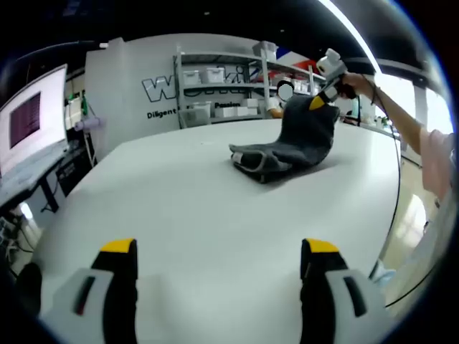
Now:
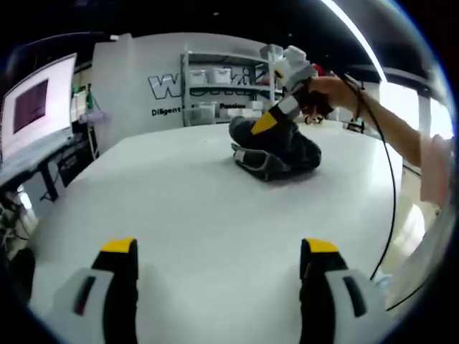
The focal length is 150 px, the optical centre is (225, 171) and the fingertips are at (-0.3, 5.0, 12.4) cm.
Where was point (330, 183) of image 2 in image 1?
[328, 180]
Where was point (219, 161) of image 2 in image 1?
[217, 163]
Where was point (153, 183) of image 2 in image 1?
[151, 190]
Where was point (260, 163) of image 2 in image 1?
[257, 163]
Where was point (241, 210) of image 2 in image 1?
[239, 213]
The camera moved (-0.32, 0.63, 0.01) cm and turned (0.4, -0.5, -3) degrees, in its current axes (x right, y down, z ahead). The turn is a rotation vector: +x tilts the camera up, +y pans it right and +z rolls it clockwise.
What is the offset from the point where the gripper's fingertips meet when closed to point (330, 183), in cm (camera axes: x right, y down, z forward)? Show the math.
Same point in image 1: (328, 180)
Lens distortion: too large to triangulate
Depth by eye ≈ 24.6 cm
Right of the camera ≈ 20.9 cm
Down from the camera ≈ 2.3 cm
Offset = (right, down, depth) - fingertips = (20.9, 2.3, 24.6) - (-0.3, 5.0, 12.4) = (21.2, -2.7, 12.2) cm
Is that point where the fingertips would close? no
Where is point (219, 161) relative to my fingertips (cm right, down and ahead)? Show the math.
Same point in image 1: (217, 163)
Lens distortion: small
Without the rotation = (217, 163) rotated by (-0.4, 0.5, 3) degrees = (219, 164)
Disparity in y = 164 - 161 = 3 px, too small to triangulate
Depth by eye ≈ 36.4 cm
Right of the camera = (x - centre x) * depth / focal length = (219 - 225) * 36.4 / 150 = -1.5 cm
Down from the camera = (y - centre y) * depth / focal length = (161 - 171) * 36.4 / 150 = -2.4 cm
Offset = (right, down, depth) - fingertips = (-1.5, -2.4, 36.4) - (-0.3, 5.0, 12.4) = (-1.2, -7.4, 24.0) cm
Is that point where the fingertips would close? no
